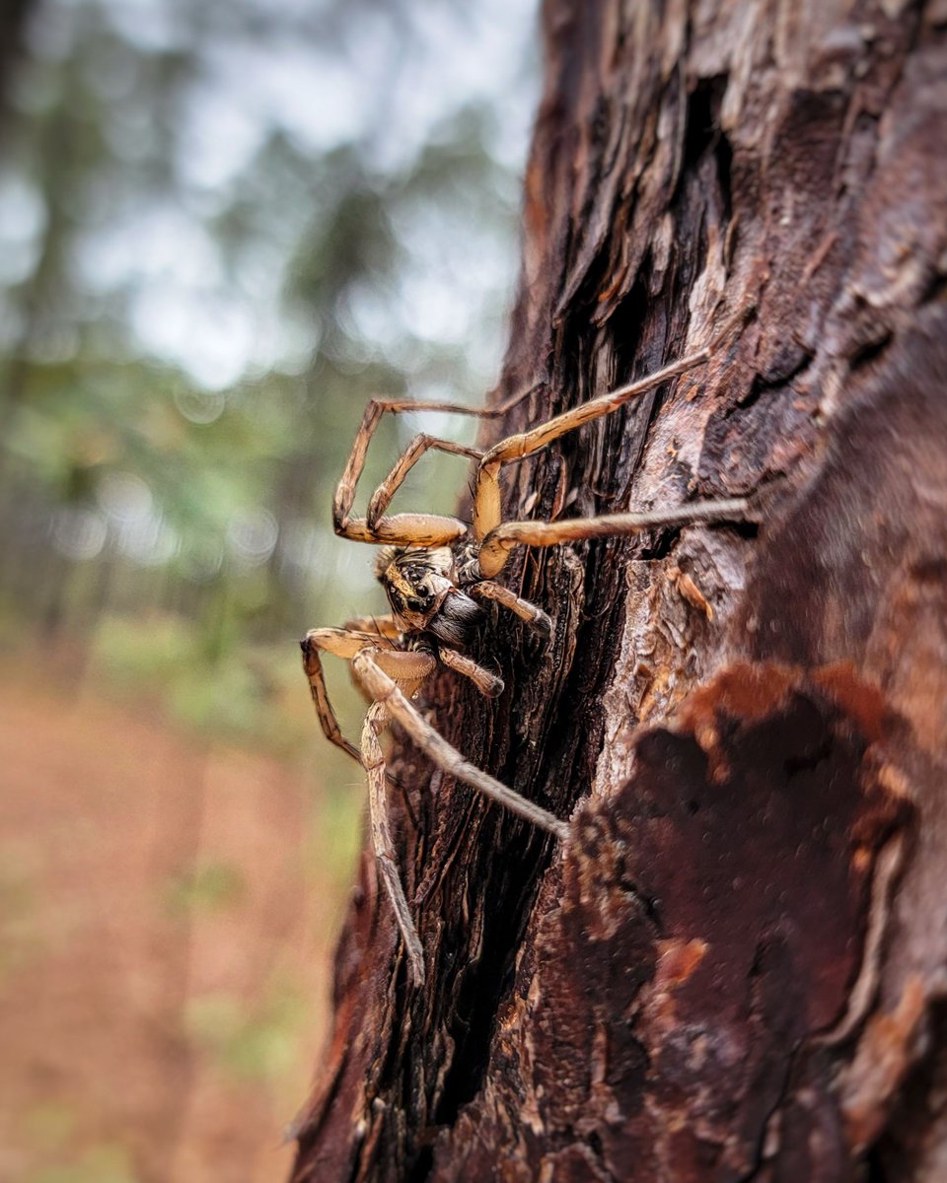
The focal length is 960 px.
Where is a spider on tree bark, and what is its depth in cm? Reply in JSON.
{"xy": [452, 595], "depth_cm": 9.3}
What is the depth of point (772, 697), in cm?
6.0
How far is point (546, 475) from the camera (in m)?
0.087
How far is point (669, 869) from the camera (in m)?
0.063
